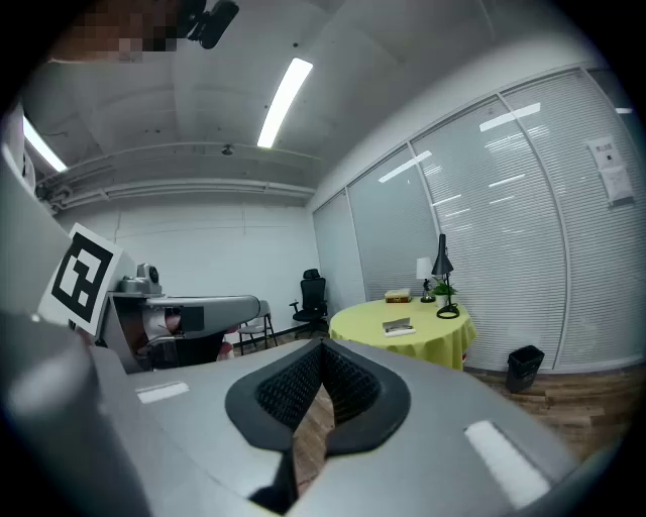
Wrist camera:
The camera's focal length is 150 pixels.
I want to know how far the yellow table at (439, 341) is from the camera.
1.8 ft

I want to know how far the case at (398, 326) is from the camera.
2.5 ft

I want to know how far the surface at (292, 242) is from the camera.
9.6 ft

